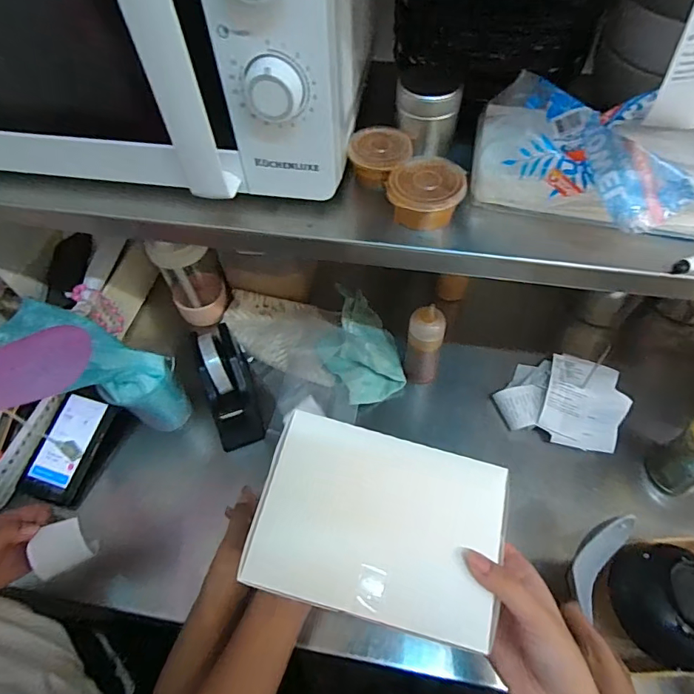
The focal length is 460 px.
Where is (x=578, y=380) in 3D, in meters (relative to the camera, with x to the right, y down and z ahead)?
(0.316, 0.046, 0.632)

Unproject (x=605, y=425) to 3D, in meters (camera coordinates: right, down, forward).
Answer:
(0.334, 0.101, 0.600)

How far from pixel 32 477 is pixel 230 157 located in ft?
1.566

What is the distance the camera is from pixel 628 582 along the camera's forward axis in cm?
45.8

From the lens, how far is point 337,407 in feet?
2.100

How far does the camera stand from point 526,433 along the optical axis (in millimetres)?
636

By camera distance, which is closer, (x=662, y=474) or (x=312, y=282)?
(x=662, y=474)

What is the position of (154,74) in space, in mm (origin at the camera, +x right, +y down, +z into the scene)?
(-128, -182, 309)

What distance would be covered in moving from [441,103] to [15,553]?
1.917ft

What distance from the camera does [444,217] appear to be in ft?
1.333

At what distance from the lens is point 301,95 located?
333mm

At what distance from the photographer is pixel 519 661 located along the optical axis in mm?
340

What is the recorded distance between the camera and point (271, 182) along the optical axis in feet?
1.336

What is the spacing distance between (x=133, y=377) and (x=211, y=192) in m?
0.283

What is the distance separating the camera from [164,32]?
28.5 centimetres

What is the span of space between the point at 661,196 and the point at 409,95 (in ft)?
0.731

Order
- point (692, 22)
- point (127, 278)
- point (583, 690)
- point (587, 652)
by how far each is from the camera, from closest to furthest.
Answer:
point (692, 22) → point (583, 690) → point (587, 652) → point (127, 278)

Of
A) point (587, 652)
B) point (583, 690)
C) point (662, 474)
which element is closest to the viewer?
point (583, 690)

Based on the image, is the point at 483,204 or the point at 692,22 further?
the point at 483,204

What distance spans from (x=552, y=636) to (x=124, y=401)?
49.0 cm

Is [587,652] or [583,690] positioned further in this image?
[587,652]

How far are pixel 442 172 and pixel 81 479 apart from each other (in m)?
0.569

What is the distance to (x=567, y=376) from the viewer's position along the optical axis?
2.099 feet
